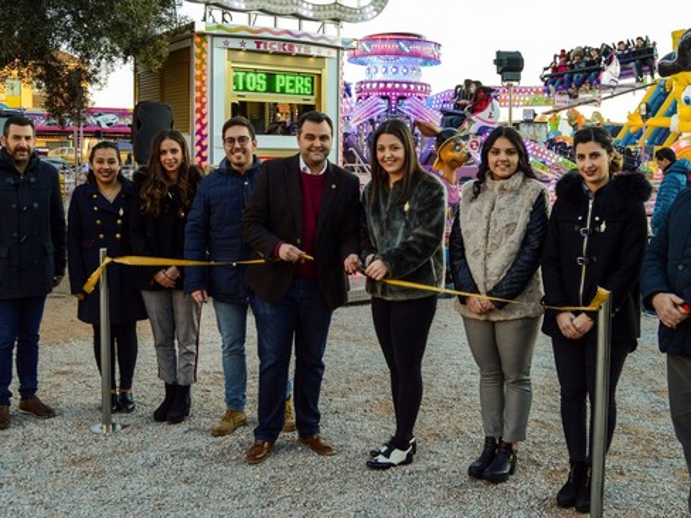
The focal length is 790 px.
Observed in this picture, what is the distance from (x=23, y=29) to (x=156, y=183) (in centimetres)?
500

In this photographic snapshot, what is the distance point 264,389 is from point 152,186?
4.64ft

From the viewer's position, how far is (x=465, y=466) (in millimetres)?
4054

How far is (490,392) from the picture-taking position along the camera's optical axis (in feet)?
12.8

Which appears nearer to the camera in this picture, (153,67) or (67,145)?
(153,67)

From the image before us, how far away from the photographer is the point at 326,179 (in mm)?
4149

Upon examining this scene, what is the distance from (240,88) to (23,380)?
5.21 metres

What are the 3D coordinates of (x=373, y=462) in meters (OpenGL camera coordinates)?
(0.14, -1.03, -4.00)

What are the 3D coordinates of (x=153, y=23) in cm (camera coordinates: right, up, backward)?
(-224, 275, -922)

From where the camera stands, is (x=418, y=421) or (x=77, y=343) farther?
(x=77, y=343)

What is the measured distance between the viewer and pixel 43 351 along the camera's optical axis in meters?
6.67

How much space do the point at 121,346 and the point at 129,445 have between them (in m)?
0.80

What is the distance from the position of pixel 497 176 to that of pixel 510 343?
81 cm

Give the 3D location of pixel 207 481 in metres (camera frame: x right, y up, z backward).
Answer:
(-0.67, -1.08, -3.83)

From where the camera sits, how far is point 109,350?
476 centimetres

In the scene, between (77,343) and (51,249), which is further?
(77,343)

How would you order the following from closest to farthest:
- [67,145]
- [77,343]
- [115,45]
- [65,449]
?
[65,449], [77,343], [115,45], [67,145]

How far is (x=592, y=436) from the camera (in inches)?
128

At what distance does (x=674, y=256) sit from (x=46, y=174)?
3.69 m

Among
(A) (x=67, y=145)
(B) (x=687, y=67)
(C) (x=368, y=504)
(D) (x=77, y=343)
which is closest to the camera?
(C) (x=368, y=504)

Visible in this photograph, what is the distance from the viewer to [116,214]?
487 cm

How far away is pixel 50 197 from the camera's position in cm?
494

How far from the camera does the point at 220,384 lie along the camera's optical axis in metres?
5.69
